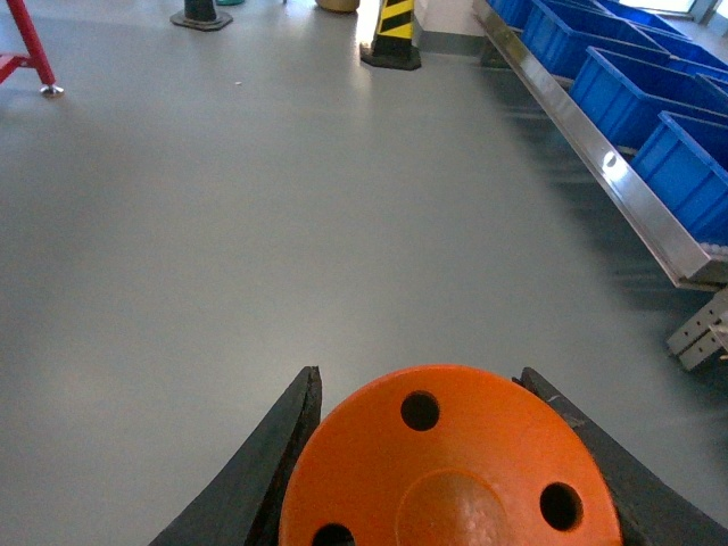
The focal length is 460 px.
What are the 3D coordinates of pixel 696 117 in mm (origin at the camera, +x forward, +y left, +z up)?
(1430, -1029, 522)

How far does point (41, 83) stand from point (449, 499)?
250.6cm

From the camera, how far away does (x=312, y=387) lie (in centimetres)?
9.6

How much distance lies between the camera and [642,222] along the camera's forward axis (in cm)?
129.3

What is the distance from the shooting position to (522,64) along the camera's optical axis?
194.2cm

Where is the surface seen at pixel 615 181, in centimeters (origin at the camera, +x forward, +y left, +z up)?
(139.5, -75.3, 31.2)

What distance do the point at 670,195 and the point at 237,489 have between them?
1.488 m

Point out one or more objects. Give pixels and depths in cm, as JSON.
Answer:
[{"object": "orange cap", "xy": [449, 471], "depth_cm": 6.4}]

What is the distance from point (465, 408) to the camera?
68mm

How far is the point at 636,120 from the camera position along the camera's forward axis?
4.668 ft

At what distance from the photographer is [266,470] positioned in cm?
6.7

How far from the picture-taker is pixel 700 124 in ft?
4.375

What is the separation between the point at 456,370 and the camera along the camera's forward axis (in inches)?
2.73

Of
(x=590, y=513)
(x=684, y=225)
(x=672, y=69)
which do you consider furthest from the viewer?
(x=672, y=69)

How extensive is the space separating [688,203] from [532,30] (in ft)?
3.744

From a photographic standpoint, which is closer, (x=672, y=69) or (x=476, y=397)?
(x=476, y=397)

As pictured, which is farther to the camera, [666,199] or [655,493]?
[666,199]

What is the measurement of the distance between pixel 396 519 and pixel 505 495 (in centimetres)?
1.7
